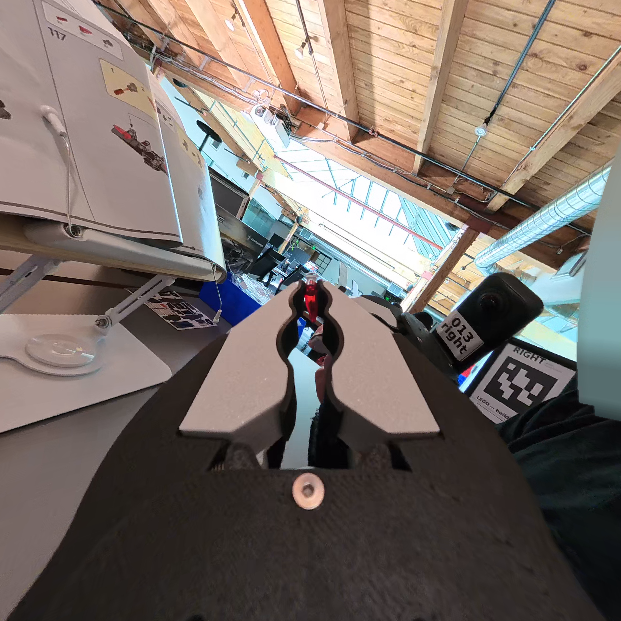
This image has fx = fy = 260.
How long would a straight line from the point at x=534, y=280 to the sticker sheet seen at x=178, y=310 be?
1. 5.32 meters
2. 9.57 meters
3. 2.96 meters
1. 5.32 meters

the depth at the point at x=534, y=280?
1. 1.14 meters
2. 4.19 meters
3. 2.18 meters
2. 4.19 meters

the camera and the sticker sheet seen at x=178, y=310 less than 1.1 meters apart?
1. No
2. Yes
2. Yes

